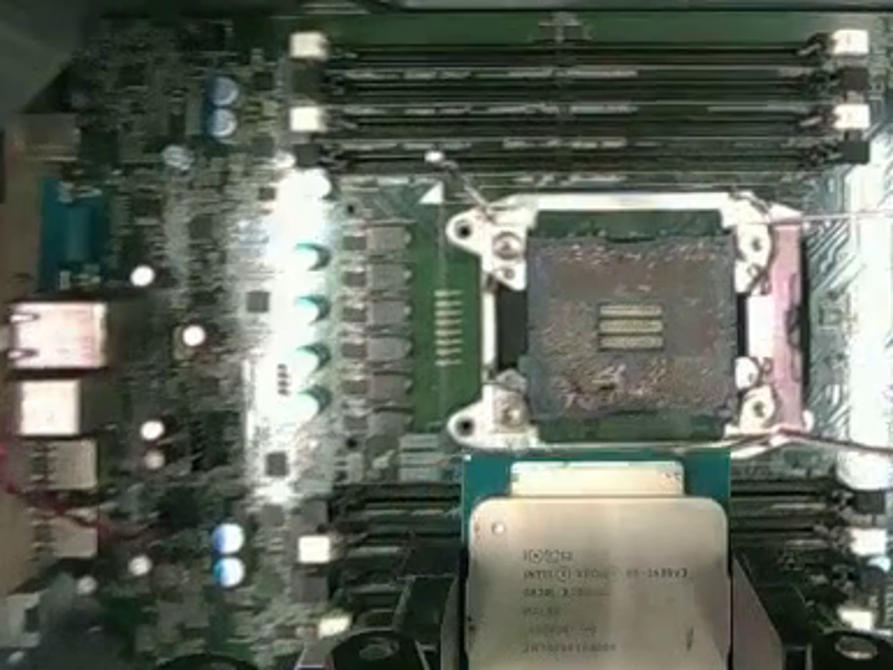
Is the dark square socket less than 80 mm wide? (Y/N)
Y
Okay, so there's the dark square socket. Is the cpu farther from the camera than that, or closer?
closer
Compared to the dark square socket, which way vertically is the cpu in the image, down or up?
down
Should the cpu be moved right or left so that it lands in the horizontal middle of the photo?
left
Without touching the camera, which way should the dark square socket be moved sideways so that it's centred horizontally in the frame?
left
